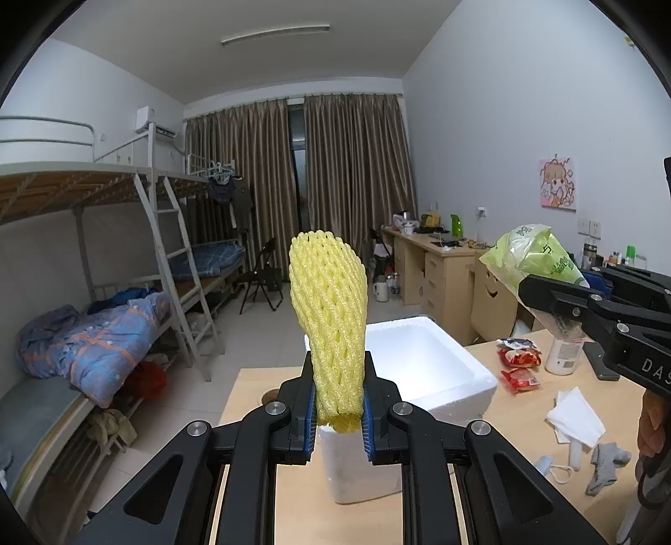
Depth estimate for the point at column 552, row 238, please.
11.2 cm

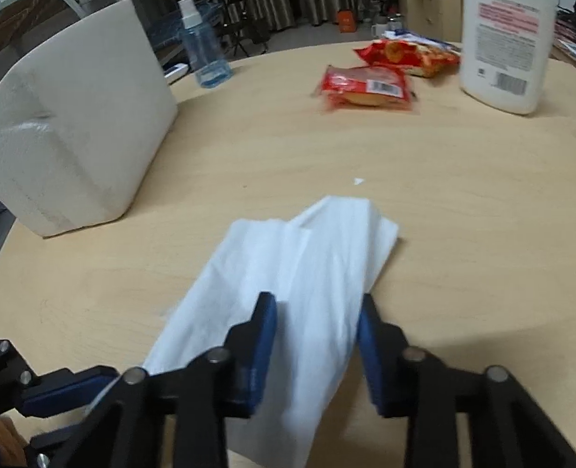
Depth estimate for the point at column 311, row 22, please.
270.0 cm

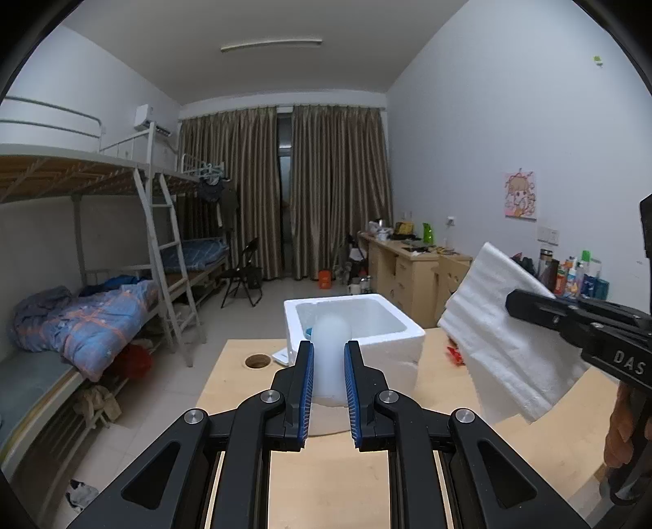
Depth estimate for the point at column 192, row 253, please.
288.6 cm

